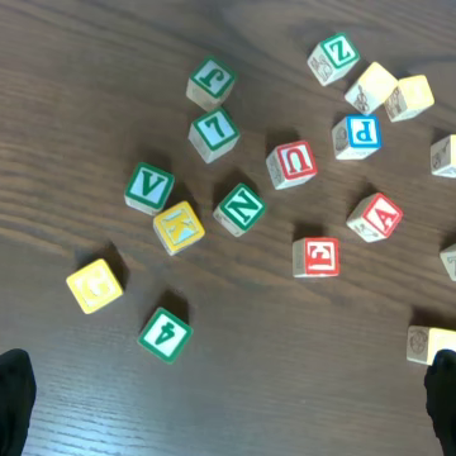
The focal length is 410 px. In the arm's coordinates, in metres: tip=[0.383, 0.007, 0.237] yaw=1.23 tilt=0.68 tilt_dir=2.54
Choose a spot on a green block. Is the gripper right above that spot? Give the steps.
Green block: pixel (166, 333)
Spot straight below the gripper: (165, 331)
Gap right in the image ≈ 0.001 m
Gap up in the image ≈ -0.002 m
Image right, in the arm's axes = (cos(yaw), sin(yaw)) = (cos(1.23), sin(1.23)) = (0.334, 0.942)
Image up, in the arm's axes = (-sin(yaw), cos(yaw)) = (-0.942, 0.334)
Move = gap right · image right + gap up · image up = 0.001 · (0.334, 0.942) + (-0.002) · (-0.942, 0.334) = (0.002, 0.000) m
Goal = tip + move = (0.383, 0.007) + (0.002, 0.000) = (0.385, 0.007) m
Distance to move = √(0.002² + 0.000²) = 0.002 m
Lined up (within 0.02 m)? 0.002 < 0.02, so yes
